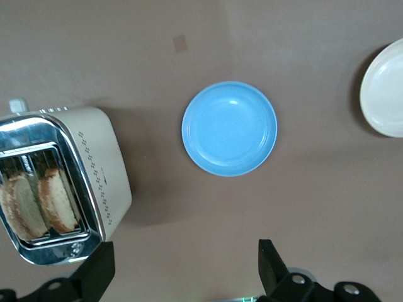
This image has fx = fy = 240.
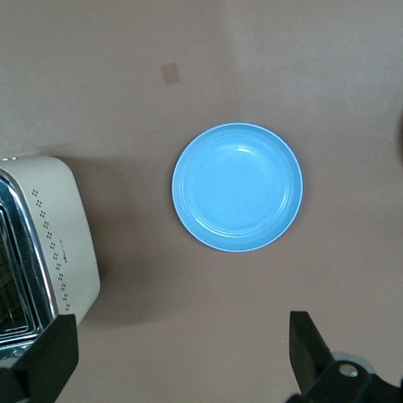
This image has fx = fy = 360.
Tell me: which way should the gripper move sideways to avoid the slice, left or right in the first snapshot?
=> right
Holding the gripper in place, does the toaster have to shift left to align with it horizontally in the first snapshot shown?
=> no
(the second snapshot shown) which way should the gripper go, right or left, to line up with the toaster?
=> left
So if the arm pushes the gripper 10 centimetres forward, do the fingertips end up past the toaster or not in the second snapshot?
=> no
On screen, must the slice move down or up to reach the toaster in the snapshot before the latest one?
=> up
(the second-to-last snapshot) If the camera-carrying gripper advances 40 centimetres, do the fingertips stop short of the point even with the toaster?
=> no
